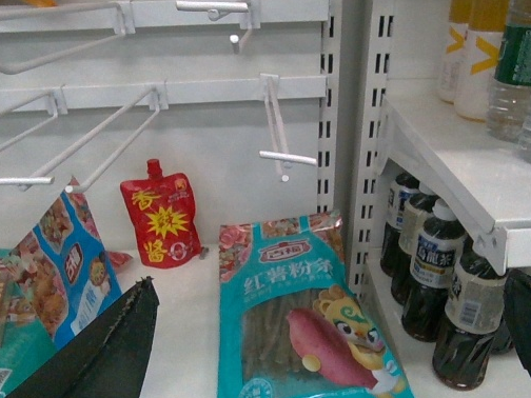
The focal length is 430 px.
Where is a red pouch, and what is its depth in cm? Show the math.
Location: (159, 202)
Endpoints: (132, 221), (194, 204)
Size in pixels = sqrt((194 - 132)**2 + (221 - 204)**2) = 64 px
True size ~ 9.3 cm
Depth = focal length * true size / size in pixels = 430 * 9.3 / 64 = 62.5 cm
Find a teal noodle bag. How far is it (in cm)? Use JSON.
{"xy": [312, 376], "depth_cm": 43.6}
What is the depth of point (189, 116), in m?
0.61
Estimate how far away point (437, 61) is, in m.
0.60
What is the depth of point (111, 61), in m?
0.55
